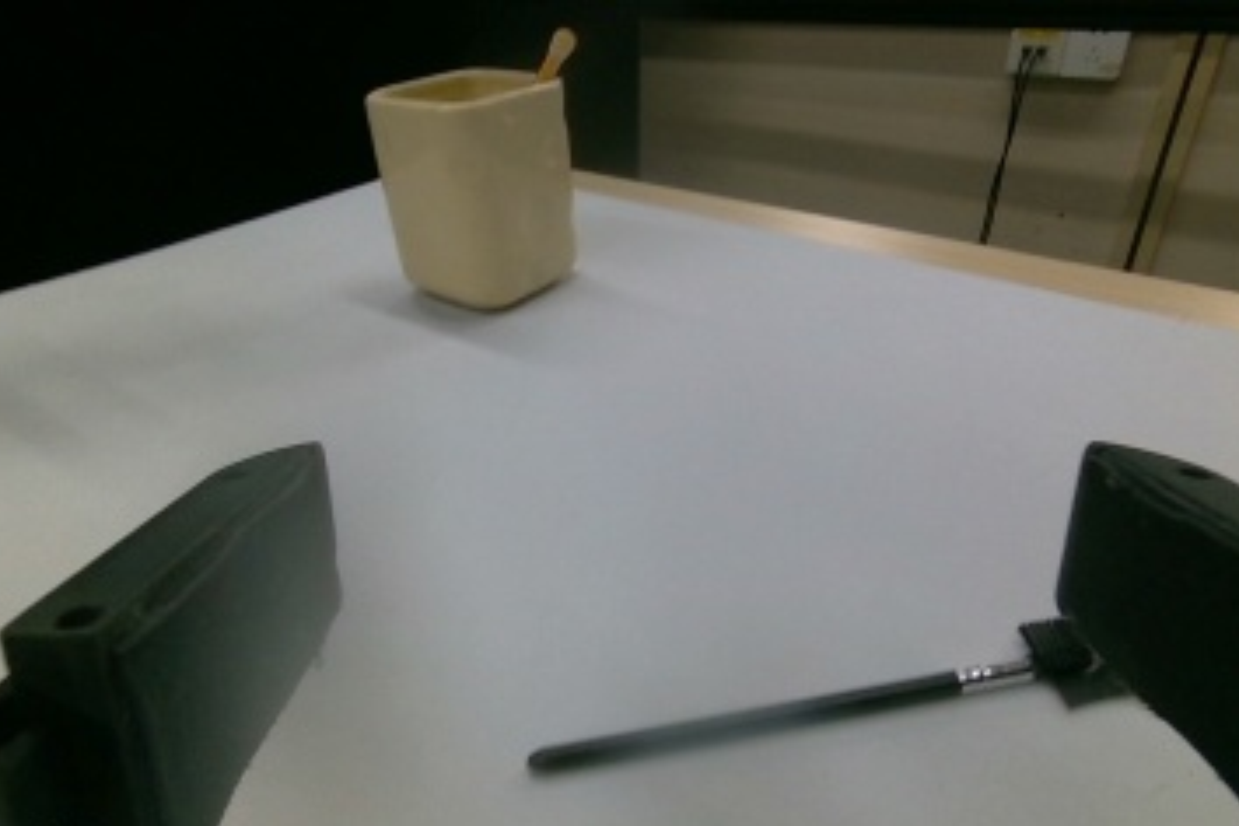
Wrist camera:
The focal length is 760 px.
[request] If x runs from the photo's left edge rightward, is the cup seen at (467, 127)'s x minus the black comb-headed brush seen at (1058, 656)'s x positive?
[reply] no
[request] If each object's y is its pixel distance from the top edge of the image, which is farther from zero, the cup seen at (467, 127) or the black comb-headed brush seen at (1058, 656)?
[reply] the black comb-headed brush
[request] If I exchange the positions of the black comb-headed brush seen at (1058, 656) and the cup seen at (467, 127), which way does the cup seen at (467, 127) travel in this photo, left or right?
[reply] right
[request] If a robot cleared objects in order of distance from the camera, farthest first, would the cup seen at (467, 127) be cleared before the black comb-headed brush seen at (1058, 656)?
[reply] yes
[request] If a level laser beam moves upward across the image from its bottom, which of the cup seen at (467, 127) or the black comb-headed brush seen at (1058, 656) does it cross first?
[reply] the black comb-headed brush
